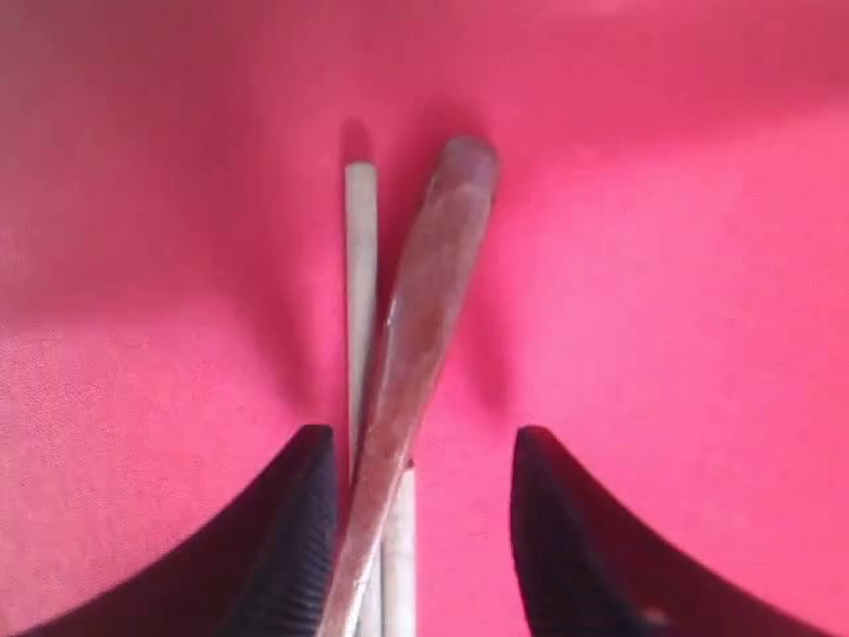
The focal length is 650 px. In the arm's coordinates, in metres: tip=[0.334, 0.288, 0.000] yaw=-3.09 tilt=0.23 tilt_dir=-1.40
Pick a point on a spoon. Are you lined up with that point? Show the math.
Spoon: pixel (405, 385)
Going straight down, the gripper lands at: (419, 449)
Error right in the image ≈ -0.003 m
Error up in the image ≈ 0.013 m
Image right, in the arm's axes = (cos(yaw), sin(yaw)) = (cos(-3.09), sin(-3.09)) = (-0.999, -0.052)
Image up, in the arm's axes = (-sin(yaw), cos(yaw)) = (0.052, -0.999)
Move = error right × image right + error up × image up = -0.003 × (-0.999, -0.052) + 0.013 × (0.052, -0.999) = (0.004, -0.013) m
Goal = tip + move = (0.334, 0.288) + (0.004, -0.013) = (0.338, 0.275) m
Distance to move = √(0.004² + (-0.013)²) = 0.014 m
Lined up (within 0.02 m)? 0.014 < 0.02, so yes
